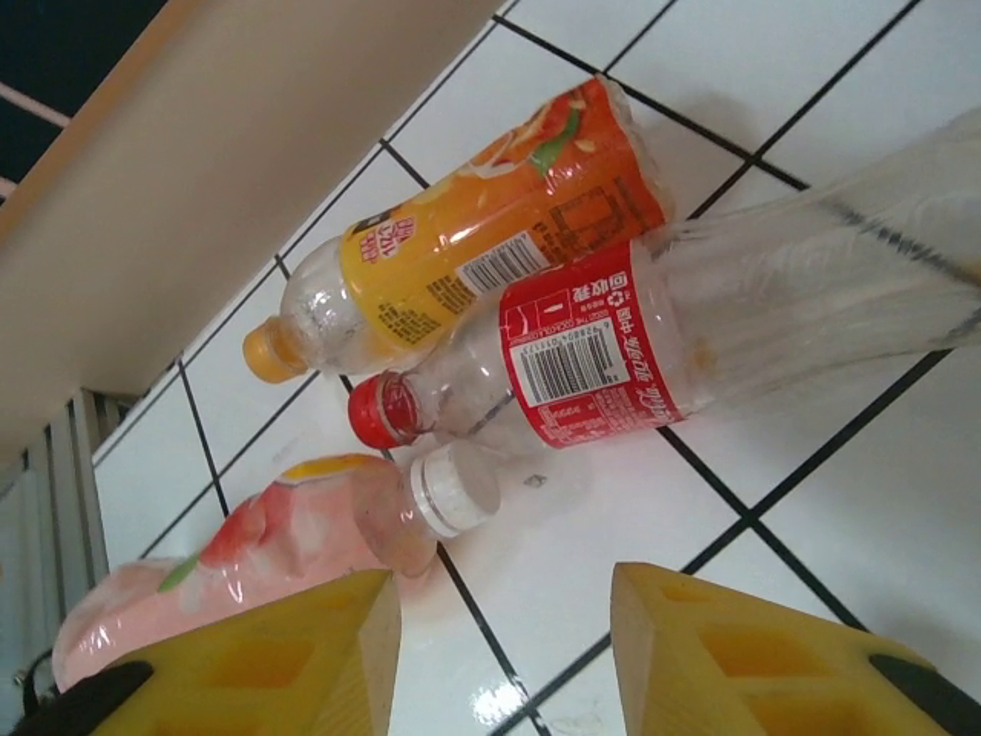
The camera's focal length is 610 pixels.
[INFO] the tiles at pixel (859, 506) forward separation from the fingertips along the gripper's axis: 8 centimeters
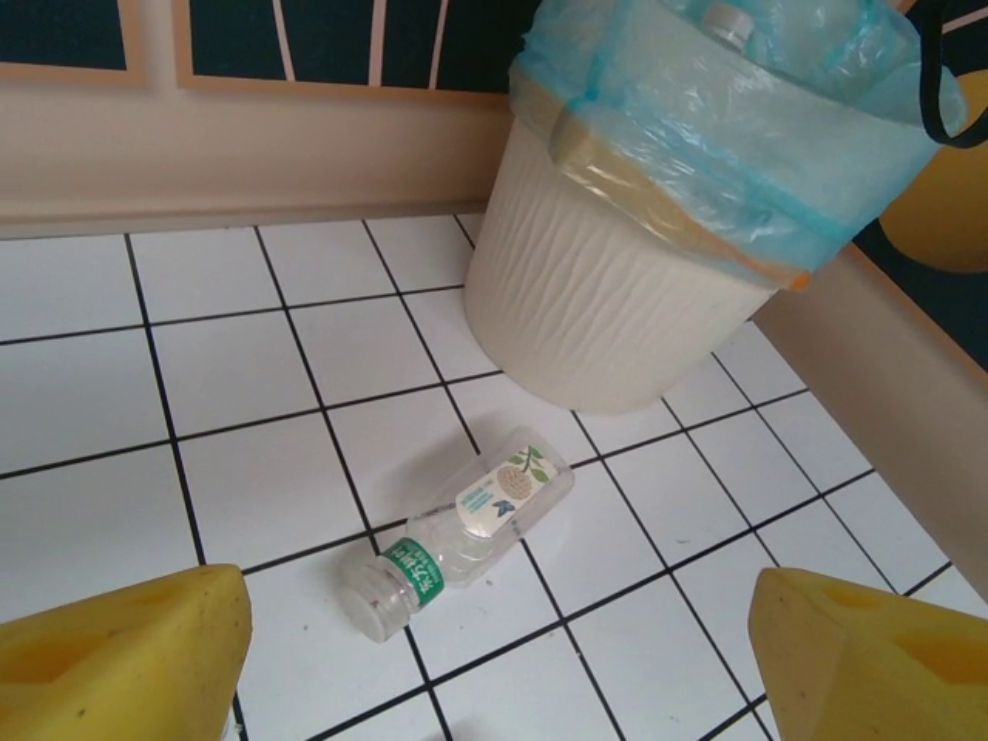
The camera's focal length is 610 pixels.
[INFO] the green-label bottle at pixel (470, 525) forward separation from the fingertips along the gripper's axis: 22 centimeters
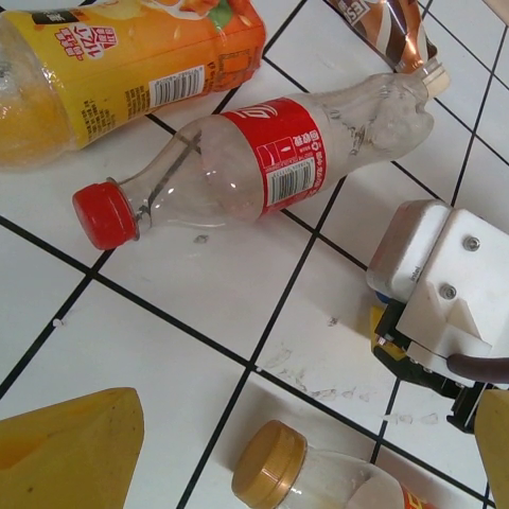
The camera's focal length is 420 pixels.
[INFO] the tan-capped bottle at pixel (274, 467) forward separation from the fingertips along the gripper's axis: 6 centimeters
